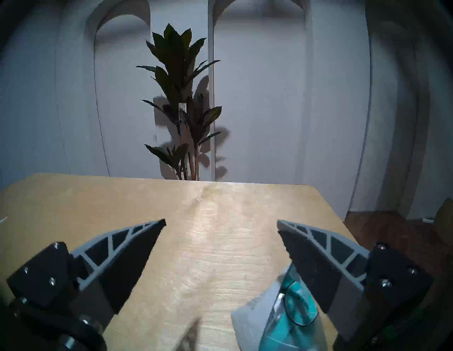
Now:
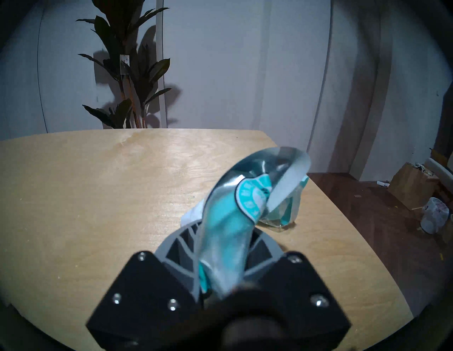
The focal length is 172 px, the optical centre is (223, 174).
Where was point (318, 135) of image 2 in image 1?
[364, 172]
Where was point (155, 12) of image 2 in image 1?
[208, 65]
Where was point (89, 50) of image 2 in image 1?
[148, 95]
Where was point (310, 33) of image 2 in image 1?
[352, 73]
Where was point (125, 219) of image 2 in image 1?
[223, 276]
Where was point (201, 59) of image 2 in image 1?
[248, 104]
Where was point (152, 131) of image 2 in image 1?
[218, 186]
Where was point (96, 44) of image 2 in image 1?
[155, 89]
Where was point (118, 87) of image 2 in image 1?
[175, 130]
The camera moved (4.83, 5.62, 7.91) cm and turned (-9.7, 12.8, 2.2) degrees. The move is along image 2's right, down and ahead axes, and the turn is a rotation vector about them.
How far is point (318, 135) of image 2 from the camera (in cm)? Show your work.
Same point in image 1: (364, 172)
Lens distortion: too large to triangulate
Depth ~ 169.9 cm
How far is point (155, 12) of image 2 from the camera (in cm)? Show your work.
Same point in image 1: (208, 65)
Lens distortion: too large to triangulate
Depth ~ 84.5 cm
